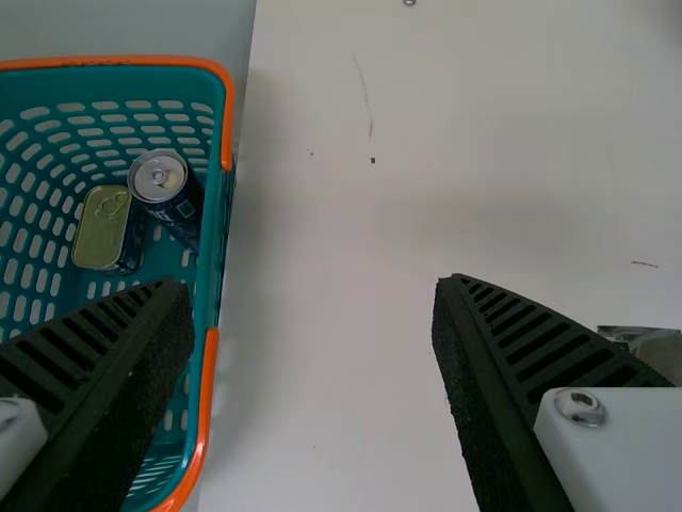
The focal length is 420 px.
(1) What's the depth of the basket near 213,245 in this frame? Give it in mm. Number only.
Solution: 302
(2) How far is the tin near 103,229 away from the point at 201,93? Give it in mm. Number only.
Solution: 200
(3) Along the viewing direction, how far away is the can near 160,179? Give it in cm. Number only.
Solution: 37.0
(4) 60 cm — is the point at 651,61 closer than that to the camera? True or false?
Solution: True
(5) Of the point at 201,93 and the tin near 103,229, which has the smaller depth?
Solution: point at 201,93
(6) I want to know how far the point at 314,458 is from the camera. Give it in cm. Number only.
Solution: 30.9
